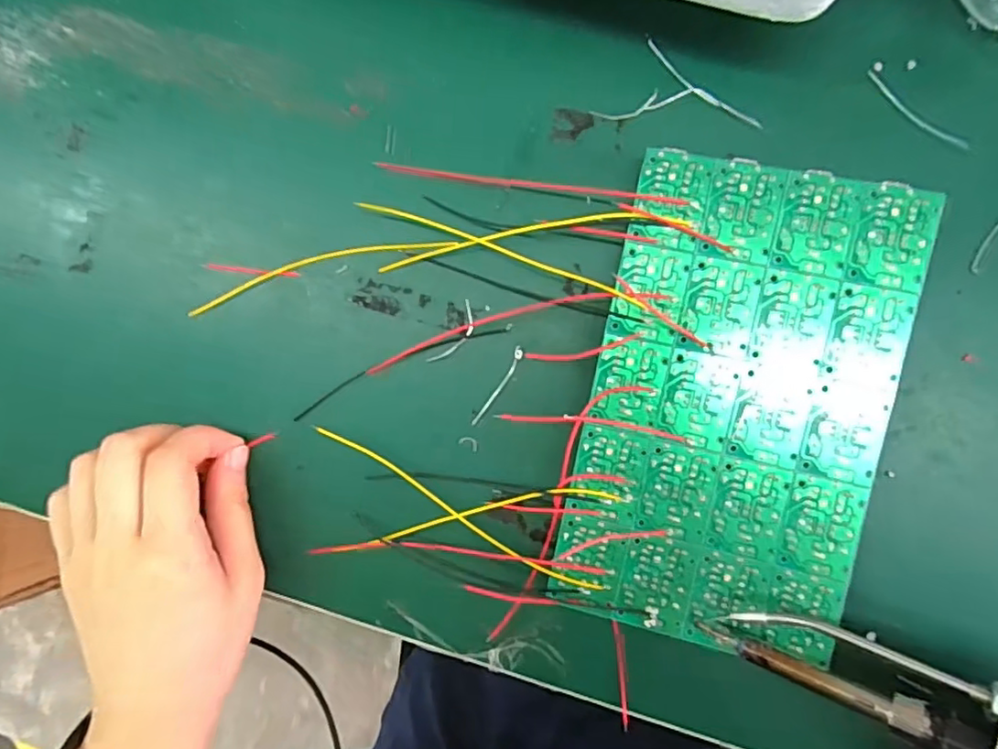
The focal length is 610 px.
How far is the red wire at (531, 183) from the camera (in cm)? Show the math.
Endpoints: (376, 166), (688, 205)
Real size ≈ 12.4 cm
Apparent size = √((688 − 376)² + (205 − 166)²) = 314 px
Depth = focal length × real size ÷ apparent size = 610 × 12.4 ÷ 314 = 24.1 cm
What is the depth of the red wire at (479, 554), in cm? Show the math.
Endpoints: (310, 550), (611, 571)
Real size ≈ 12.1 cm
Apparent size = √((611 − 310)² + (571 − 550)²) = 302 px
Depth = focal length × real size ÷ apparent size = 610 × 12.1 ÷ 302 = 24.4 cm
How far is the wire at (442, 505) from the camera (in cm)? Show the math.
Endpoints: (313, 426), (592, 590)
Real size ≈ 13.0 cm
Apparent size = √((592 − 313)² + (590 − 426)²) = 324 px
Depth = focal length × real size ÷ apparent size = 610 × 13.0 ÷ 324 = 24.5 cm
